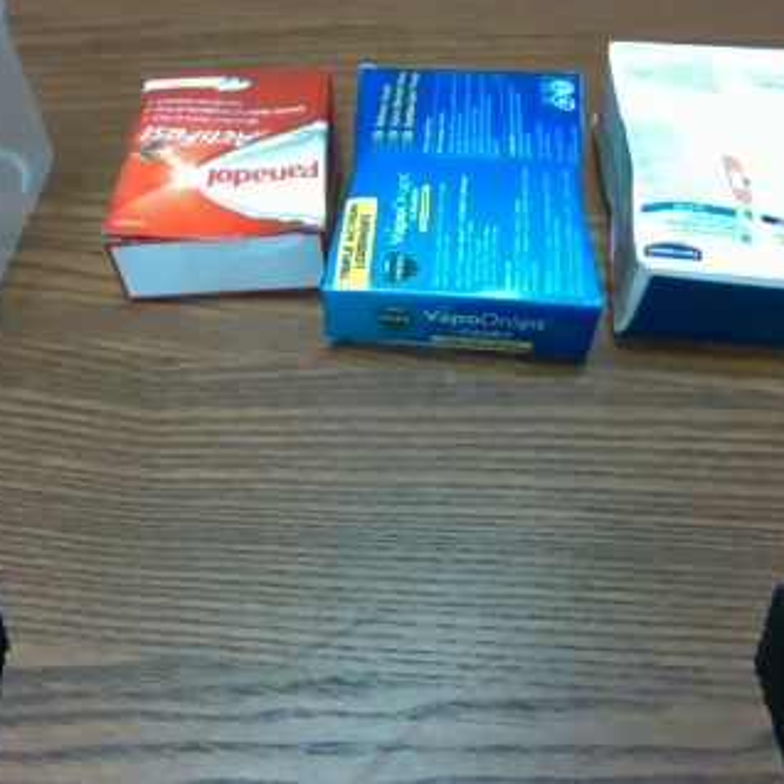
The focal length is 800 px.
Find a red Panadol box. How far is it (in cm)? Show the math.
Location: (215, 225)
Edge pixels: (119, 183), (329, 183)
Size in the image = 329 - 119 = 210 px
True size ≈ 6.8 cm
Distance = focal length · true size / size in the image = 800 · 6.8 / 210 = 25.9 cm
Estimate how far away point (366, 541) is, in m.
0.22
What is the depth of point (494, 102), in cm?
28.2
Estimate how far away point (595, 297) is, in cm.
23.1
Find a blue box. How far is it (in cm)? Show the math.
Location: (462, 262)
Edge pixels: (347, 198), (583, 216)
Size in the image = √((583 - 347)² + (216 - 198)²) = 237 px
True size ≈ 7.3 cm
Distance = focal length · true size / size in the image = 800 · 7.3 / 237 = 24.6 cm
